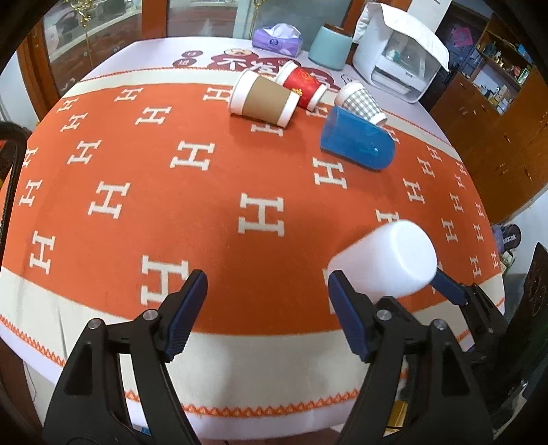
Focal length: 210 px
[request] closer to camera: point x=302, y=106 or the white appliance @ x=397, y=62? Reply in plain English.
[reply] Point x=302, y=106 is the nearer one.
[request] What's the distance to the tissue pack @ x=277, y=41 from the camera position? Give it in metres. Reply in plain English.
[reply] Somewhere near 0.439 m.
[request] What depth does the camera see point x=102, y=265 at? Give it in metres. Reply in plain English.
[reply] 0.155 m from the camera.
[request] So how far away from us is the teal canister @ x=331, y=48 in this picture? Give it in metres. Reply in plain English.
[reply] It's 0.432 m away.
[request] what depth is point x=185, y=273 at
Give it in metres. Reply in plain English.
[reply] Its depth is about 0.175 m.
